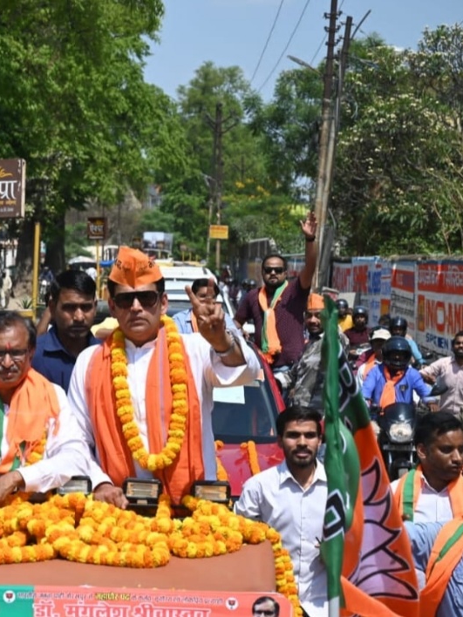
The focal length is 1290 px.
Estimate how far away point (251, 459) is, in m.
8.000
